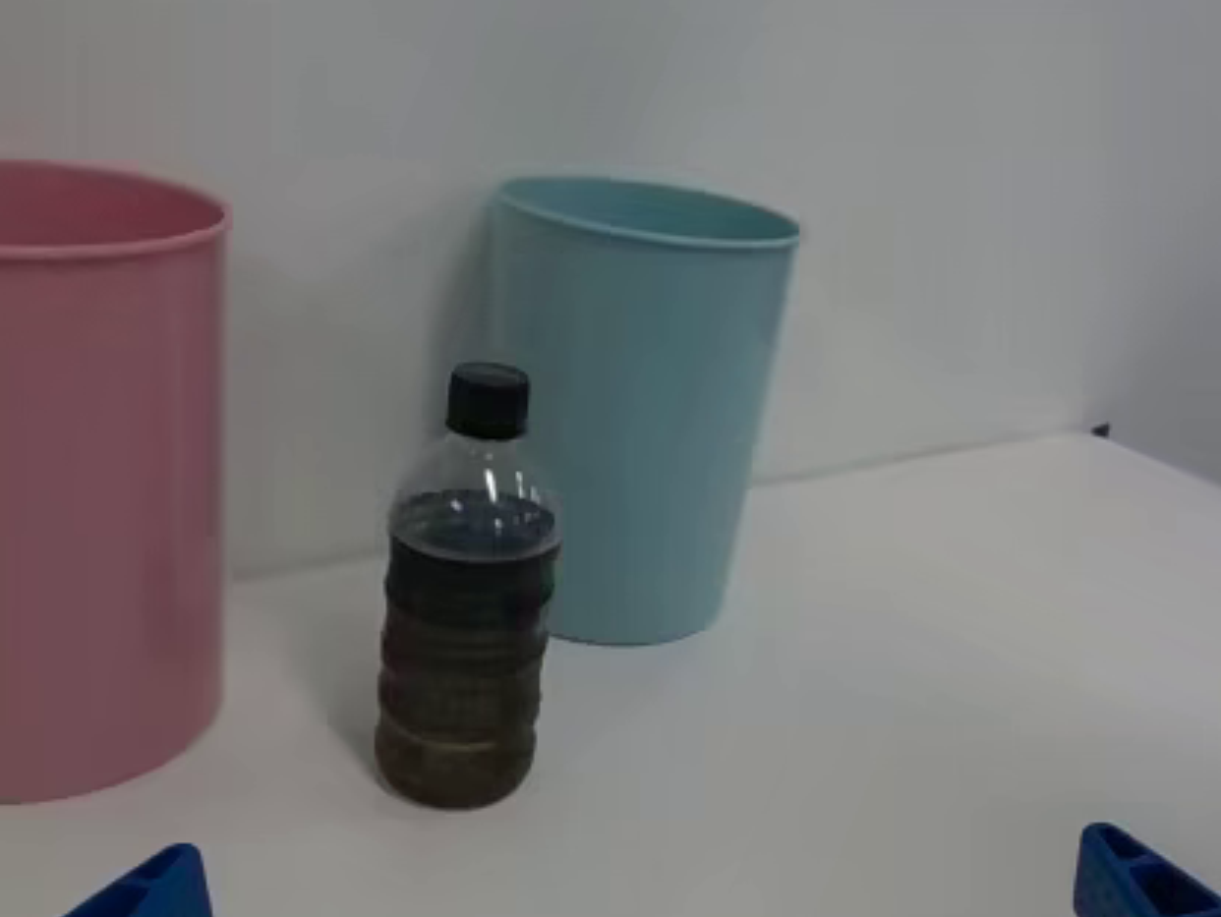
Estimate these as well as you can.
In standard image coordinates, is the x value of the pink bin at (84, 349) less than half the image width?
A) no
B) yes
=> B) yes
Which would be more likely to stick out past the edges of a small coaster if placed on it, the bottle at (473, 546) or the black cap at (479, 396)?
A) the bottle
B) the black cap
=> A) the bottle
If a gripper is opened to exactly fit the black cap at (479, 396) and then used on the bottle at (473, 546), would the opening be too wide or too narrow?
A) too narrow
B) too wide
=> A) too narrow
